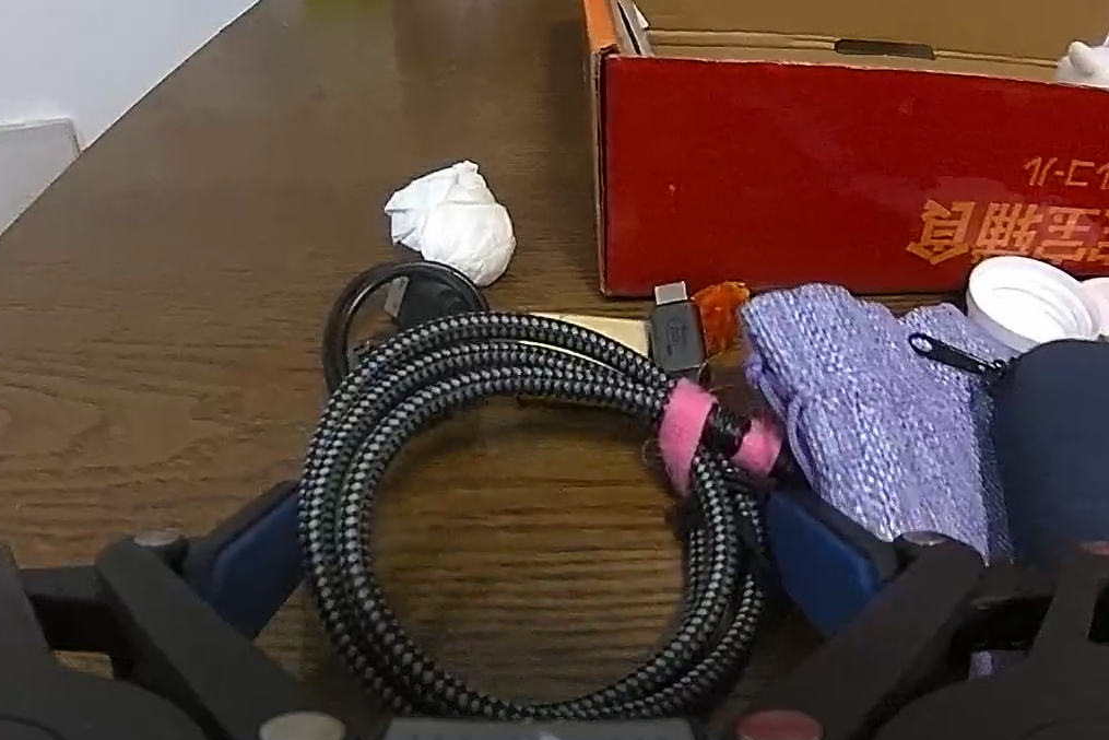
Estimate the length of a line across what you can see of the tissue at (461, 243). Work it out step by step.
Actual span ≈ 3.9 cm
Endpoints: (418, 178), (488, 283)
Apparent span = √((488 − 418)² + (283 − 178)²) = 126 px
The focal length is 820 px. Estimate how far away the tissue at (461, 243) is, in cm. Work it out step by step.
Distance from the camera = focal length × actual span ÷ apparent span = 820 × 3.9 ÷ 126 = 25.4 cm
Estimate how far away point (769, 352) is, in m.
0.15
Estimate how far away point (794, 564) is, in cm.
13.0
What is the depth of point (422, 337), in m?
0.16
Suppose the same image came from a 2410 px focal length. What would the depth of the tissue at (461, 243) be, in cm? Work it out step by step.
Distance from the camera = focal length × actual span ÷ apparent span = 2410 × 3.9 ÷ 126 = 74.6 cm
